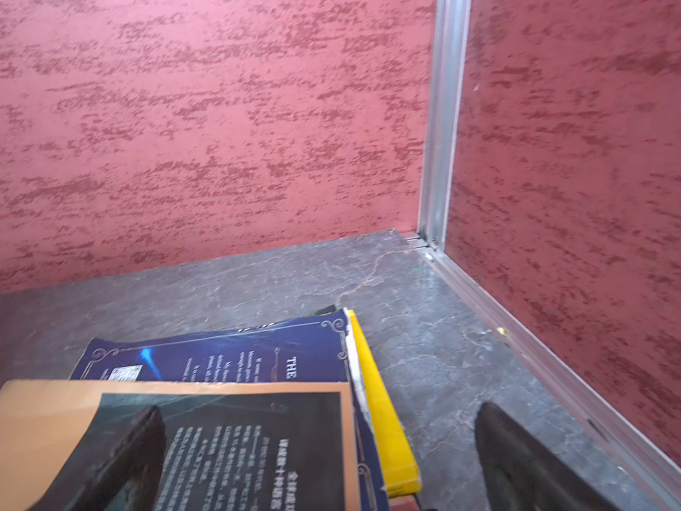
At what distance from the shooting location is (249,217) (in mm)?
485

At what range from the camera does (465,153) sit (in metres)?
0.47

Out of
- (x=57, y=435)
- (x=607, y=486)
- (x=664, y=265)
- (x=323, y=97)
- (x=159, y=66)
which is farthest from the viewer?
(x=323, y=97)

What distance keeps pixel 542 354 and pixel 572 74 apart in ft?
0.83

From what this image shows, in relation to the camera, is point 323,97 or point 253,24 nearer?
point 253,24

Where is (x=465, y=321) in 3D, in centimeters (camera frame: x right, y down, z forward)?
(13.0, 6.4, 35.0)

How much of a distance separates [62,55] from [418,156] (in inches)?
19.30

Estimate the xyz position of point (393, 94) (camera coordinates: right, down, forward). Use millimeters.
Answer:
(74, -220, 465)

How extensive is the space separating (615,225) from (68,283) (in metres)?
0.65

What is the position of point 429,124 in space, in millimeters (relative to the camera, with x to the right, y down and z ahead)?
(133, -186, 491)

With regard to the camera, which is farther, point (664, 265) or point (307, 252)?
point (307, 252)

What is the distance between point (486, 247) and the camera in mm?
461

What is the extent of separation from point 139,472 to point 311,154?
433 millimetres

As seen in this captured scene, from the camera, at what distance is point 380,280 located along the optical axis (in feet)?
1.36

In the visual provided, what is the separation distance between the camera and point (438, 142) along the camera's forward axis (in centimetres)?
49.3

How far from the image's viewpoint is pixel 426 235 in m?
0.56

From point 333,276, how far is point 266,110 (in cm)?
23.1

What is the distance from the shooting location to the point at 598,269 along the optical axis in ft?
1.03

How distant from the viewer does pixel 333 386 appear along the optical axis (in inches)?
7.41

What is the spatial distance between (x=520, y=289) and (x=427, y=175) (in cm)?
21.0

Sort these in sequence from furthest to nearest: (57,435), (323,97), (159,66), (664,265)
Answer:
(323,97)
(159,66)
(664,265)
(57,435)

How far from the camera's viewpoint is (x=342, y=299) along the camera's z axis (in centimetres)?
38.5

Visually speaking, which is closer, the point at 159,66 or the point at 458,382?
the point at 458,382
